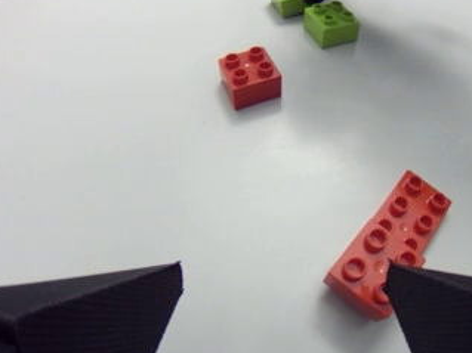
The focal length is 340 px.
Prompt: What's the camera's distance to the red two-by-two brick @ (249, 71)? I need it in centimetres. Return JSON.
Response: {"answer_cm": 19}

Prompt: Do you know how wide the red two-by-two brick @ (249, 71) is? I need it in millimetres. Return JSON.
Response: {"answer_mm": 31}

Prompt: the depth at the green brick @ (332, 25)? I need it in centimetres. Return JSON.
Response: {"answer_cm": 22}

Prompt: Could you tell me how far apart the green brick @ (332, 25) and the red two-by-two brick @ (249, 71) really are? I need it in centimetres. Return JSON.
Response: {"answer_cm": 7}

